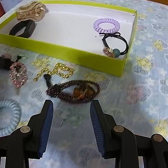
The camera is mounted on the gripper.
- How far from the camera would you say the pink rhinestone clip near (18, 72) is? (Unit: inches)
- 7.5 in
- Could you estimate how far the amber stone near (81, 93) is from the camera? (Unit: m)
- 0.161 m
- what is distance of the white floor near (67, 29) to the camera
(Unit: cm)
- 24.8 cm
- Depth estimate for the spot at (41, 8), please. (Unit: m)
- 0.277 m
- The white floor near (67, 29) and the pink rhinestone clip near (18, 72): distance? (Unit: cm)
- 13.0 cm
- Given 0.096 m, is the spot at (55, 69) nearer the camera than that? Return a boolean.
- false
